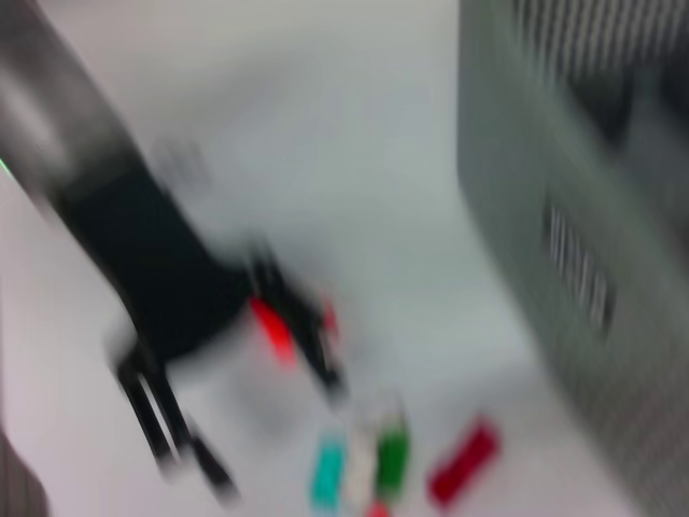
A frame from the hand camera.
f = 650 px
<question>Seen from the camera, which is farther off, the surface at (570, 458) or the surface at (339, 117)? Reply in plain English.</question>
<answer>Depth comparison of the surface at (570, 458) and the surface at (339, 117): the farther is the surface at (339, 117).</answer>
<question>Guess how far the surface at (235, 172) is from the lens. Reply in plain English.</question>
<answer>The estimated depth of the surface at (235, 172) from the camera is 49.2 centimetres.</answer>
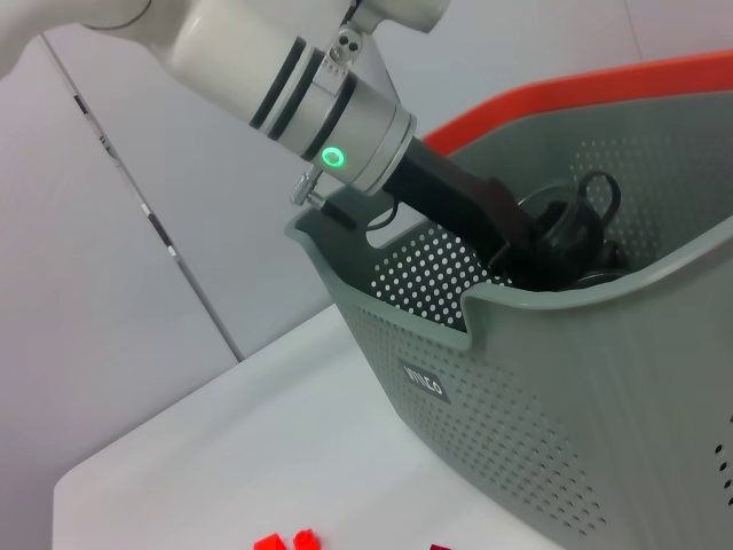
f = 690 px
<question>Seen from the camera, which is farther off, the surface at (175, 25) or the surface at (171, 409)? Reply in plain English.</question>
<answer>Depth comparison of the surface at (175, 25) and the surface at (171, 409): the farther is the surface at (171, 409).</answer>
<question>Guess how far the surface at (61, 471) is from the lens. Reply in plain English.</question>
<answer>The estimated depth of the surface at (61, 471) from the camera is 79.3 centimetres.</answer>
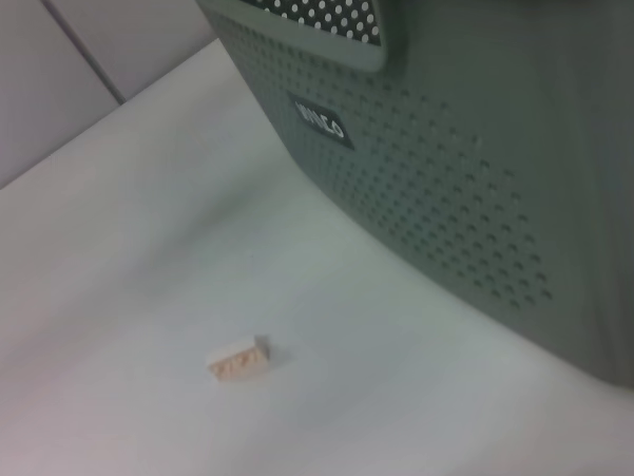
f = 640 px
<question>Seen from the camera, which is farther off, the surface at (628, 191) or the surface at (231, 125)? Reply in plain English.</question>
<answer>Depth comparison of the surface at (628, 191) and the surface at (231, 125): the farther is the surface at (231, 125).</answer>
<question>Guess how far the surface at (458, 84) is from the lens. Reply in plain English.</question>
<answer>The estimated depth of the surface at (458, 84) from the camera is 18.4 centimetres.</answer>
